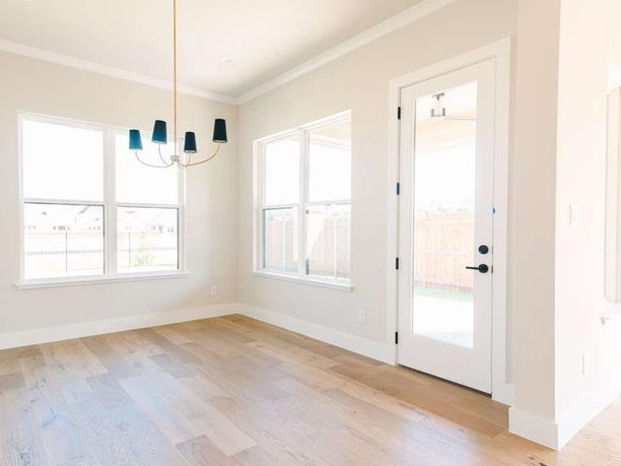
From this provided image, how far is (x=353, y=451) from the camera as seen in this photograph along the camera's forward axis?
6.97 ft

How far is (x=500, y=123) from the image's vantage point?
2.80 m

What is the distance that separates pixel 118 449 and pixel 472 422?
2089mm

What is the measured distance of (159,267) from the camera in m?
4.76

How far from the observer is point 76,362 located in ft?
10.8

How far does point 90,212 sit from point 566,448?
454 centimetres

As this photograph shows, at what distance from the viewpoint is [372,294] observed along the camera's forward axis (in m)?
3.66

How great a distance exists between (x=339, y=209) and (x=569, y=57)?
2250mm

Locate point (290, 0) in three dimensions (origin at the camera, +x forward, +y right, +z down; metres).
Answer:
(3.07, -0.17, -1.81)

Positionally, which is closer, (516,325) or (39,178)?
(516,325)

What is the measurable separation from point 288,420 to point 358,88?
115 inches

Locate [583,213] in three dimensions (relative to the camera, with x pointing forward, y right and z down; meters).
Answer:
(2.49, 1.61, -0.11)

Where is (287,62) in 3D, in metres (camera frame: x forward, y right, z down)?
(4.24, -0.26, -1.83)

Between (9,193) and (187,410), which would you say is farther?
(9,193)

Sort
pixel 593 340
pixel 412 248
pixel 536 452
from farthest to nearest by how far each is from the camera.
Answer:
pixel 412 248 → pixel 593 340 → pixel 536 452

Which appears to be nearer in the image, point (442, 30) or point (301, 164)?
point (442, 30)

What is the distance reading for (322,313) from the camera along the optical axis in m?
4.19

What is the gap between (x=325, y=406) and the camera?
8.65 ft

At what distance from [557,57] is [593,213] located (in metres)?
0.99

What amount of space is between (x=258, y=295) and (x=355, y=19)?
10.9ft

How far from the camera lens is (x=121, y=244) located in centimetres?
443

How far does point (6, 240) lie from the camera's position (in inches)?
141

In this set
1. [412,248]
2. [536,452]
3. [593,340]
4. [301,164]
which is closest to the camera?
[536,452]
